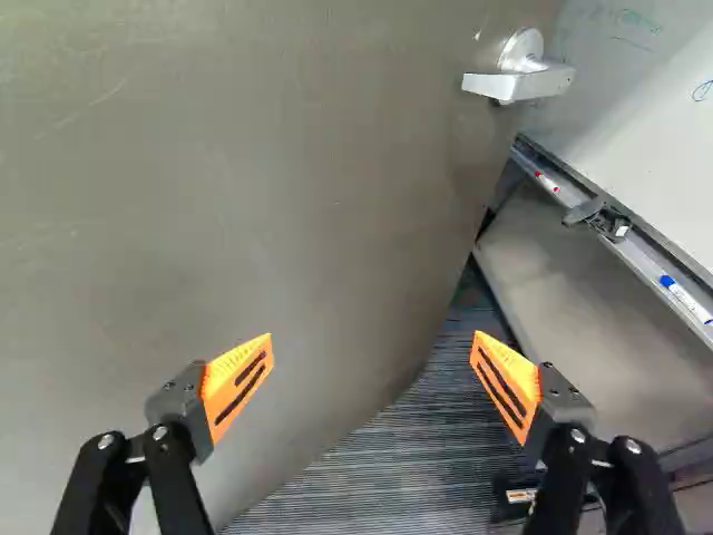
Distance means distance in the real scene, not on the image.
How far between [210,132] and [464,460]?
3.569ft

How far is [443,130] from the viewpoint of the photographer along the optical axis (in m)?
0.33

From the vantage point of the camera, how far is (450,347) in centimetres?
119.2

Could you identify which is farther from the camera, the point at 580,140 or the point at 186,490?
the point at 580,140

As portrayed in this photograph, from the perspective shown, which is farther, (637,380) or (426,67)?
(637,380)

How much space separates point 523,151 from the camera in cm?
104.5

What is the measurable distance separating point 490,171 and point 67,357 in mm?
578

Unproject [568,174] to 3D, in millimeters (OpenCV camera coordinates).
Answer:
(624, -319, 814)

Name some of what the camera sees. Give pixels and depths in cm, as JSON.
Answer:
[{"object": "whiteboard", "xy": [657, 110], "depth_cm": 57.1}, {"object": "carpet", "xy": [400, 473], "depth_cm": 85.6}, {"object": "handle", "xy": [529, 80], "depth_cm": 27.2}, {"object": "door", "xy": [255, 202], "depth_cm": 25.1}]

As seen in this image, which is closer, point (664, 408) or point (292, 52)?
point (292, 52)

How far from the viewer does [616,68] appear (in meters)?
0.66

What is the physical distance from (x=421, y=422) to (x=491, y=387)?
936 millimetres

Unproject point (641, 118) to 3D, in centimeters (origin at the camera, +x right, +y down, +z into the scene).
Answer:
(65.2, -37.8, 61.0)

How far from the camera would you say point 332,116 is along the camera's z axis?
0.24 m

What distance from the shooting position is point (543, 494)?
85mm

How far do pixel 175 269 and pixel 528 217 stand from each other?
4.665 ft

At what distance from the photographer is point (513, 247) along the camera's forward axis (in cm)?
135.5

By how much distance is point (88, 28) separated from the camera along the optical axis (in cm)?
13.5
